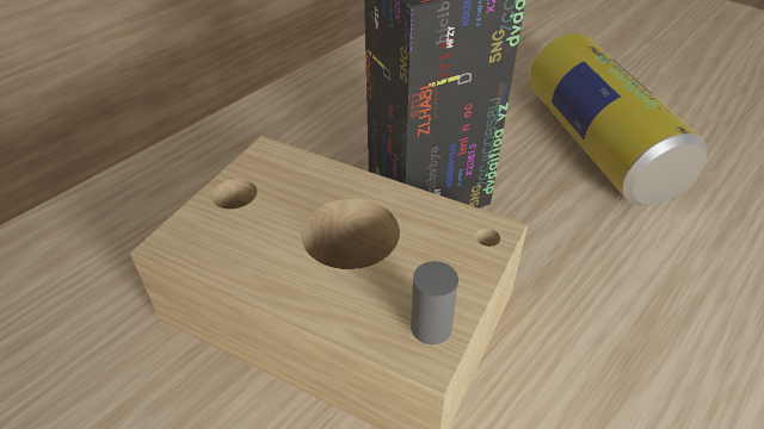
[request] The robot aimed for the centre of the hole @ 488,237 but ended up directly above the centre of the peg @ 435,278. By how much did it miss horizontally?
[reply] roughly 5.8 cm
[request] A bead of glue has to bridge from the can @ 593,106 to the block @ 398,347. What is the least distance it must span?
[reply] roughly 9.4 cm
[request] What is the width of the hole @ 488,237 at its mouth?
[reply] roughly 1.2 cm
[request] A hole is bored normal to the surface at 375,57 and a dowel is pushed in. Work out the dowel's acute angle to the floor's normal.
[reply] roughly 90 degrees
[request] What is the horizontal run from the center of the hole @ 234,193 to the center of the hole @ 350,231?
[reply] roughly 6.5 cm
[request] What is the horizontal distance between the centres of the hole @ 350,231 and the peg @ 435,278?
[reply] roughly 6.4 cm
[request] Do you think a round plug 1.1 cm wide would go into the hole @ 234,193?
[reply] yes
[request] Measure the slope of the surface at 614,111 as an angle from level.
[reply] roughly 39 degrees
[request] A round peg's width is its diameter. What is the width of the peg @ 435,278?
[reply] roughly 1.7 cm
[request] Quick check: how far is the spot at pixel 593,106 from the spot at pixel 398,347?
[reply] roughly 22.1 cm
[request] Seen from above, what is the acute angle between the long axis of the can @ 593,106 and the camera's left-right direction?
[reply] roughly 75 degrees
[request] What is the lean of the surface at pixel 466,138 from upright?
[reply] roughly 0 degrees
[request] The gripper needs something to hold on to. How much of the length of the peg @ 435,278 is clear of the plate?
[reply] roughly 3.1 cm
